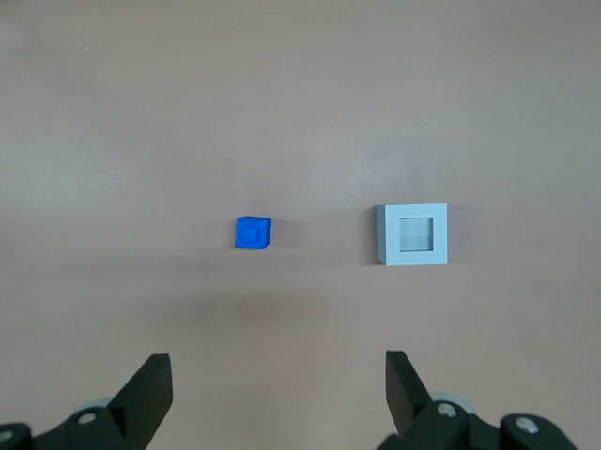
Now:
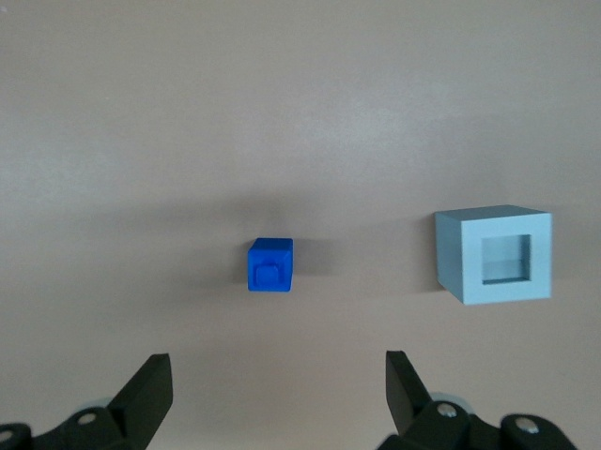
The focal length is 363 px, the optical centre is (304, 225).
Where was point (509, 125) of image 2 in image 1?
[430, 146]
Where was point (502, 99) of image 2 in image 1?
[425, 128]
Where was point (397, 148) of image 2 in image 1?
[350, 157]
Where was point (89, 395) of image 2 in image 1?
[107, 330]
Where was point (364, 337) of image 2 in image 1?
[320, 297]
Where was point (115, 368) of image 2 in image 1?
[130, 310]
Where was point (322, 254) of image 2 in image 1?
[292, 231]
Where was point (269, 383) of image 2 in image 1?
[246, 330]
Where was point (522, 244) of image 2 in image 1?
[429, 225]
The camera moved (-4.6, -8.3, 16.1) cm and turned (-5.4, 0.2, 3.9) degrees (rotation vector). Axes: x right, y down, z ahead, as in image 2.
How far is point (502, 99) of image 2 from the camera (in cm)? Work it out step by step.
Match in image 1: (425, 128)
Lens distortion: small
With the camera's turn undone = (425, 128) rotated by (5.4, -0.2, -3.9) degrees = (419, 82)
Shift in x = 419 - 502 = -83 px
Pixels from centre = 419 - 304 = 115 px
Depth = (focal length · move right - pixels from centre · move ahead) / shift = (363 · (-4.6) - 115 · 16.1) / (-83) = (-1669.8 - 1851.5) / (-83) = -3521.3 / (-83) = 42.4 cm
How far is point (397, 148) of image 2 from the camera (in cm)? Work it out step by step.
Match in image 1: (350, 157)
Lens distortion: small
With the camera's turn undone = (350, 157) rotated by (5.4, -0.2, -3.9) degrees = (344, 118)
Shift in x = 344 - 397 = -53 px
Pixels from centre = 344 - 304 = 40 px
Depth = (focal length · move right - pixels from centre · move ahead) / shift = (363 · (-4.6) - 40 · 16.1) / (-53) = (-1669.8 - 644) / (-53) = -2313.8 / (-53) = 43.7 cm
